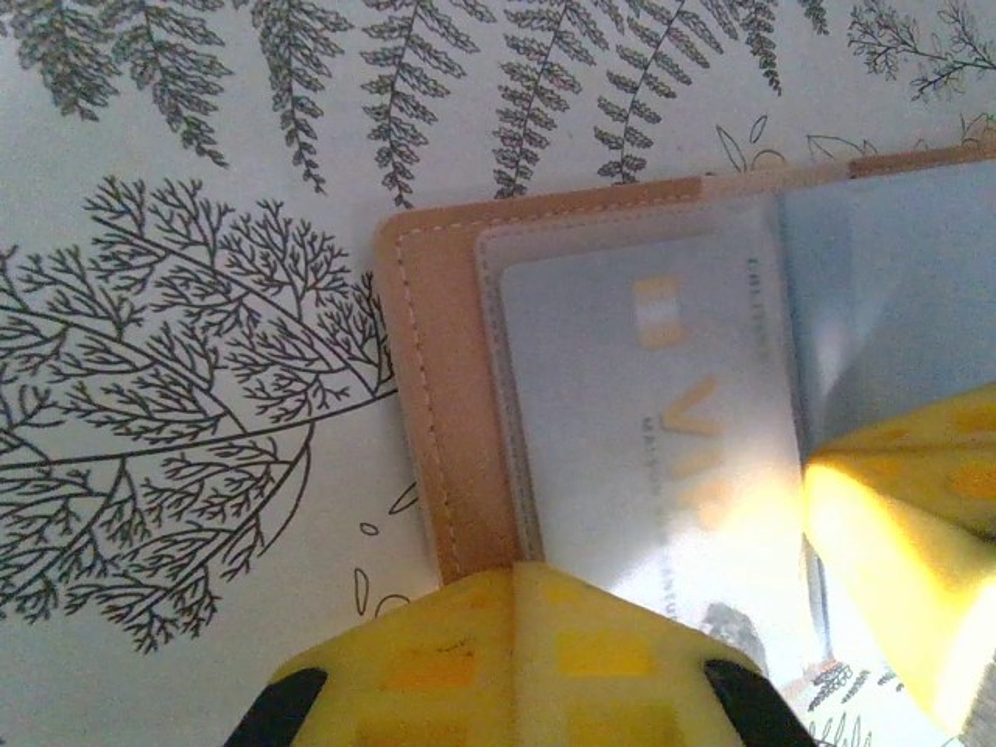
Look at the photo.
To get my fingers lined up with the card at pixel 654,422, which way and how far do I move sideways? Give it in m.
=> 0.02 right
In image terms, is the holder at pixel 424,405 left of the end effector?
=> Yes
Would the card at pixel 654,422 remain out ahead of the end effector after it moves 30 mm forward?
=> No
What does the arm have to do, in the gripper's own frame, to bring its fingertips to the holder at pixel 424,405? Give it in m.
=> 0.01 left, 0.03 up, 0.01 forward
